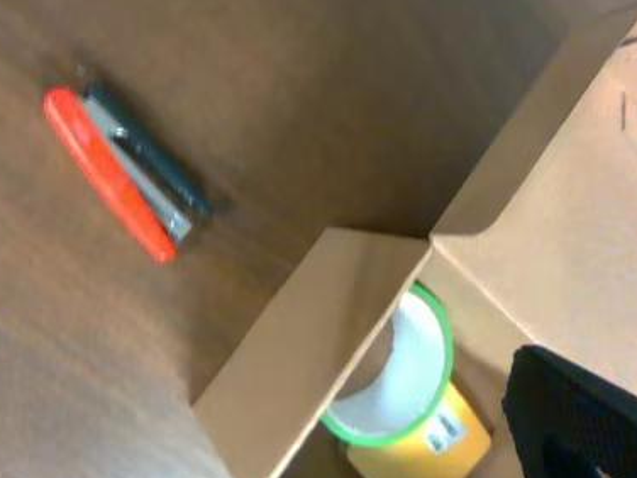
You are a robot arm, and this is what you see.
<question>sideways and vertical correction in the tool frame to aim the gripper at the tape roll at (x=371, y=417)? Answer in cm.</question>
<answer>7.1 to the right / 18.5 down</answer>
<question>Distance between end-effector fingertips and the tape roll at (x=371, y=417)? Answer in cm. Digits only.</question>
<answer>24.8</answer>
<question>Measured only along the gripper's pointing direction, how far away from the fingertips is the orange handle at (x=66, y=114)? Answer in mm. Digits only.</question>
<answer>187</answer>
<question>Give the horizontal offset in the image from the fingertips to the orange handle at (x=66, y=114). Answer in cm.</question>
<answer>8.8 to the left</answer>
